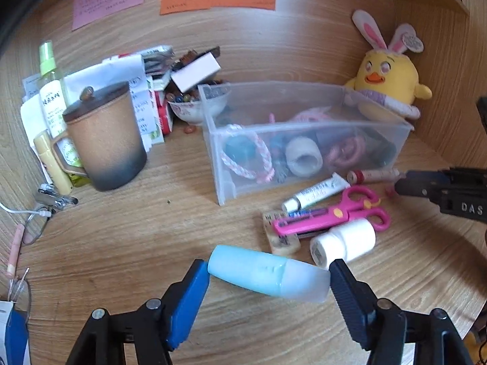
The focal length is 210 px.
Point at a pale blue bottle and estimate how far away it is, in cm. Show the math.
Location: (268, 277)
Edge pixels: (264, 294), (273, 254)
Apparent span = √((273 − 264)² + (294 − 254)²) = 41 px
Physical span ≈ 2.3 cm
Depth = focal length × physical span / apparent span = 210 × 2.3 / 41 = 11.8 cm
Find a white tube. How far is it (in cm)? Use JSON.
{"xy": [315, 195], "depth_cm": 19.6}
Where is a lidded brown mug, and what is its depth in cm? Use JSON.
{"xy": [104, 140], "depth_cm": 15.6}
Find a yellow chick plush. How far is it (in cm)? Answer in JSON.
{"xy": [388, 82], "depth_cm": 29.8}
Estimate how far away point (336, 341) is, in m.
0.116
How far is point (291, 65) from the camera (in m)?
0.352
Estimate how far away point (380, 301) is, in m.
0.071
